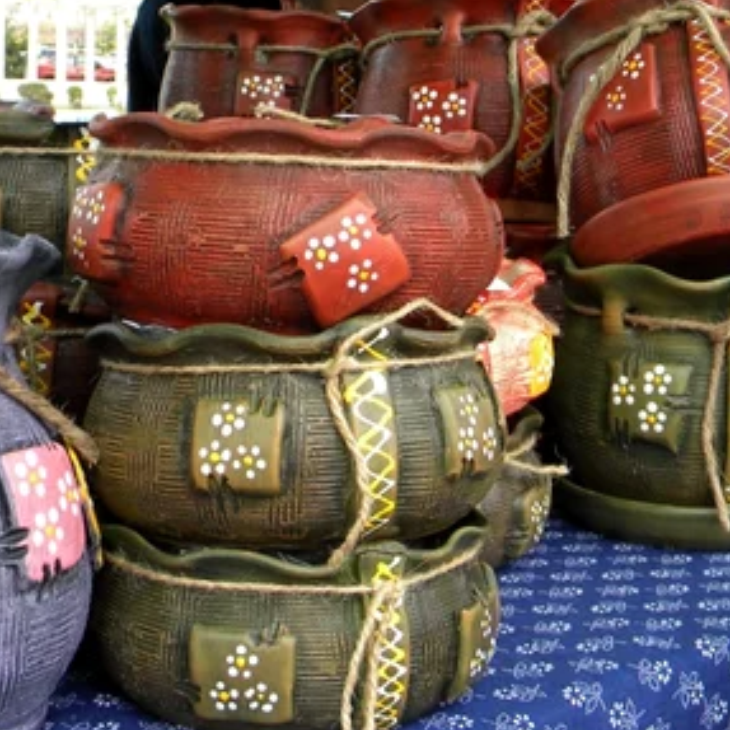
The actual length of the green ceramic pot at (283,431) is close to 22.3 cm.
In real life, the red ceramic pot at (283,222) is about 23.8 cm long.
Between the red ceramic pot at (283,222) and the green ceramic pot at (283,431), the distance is 11.7 cm.
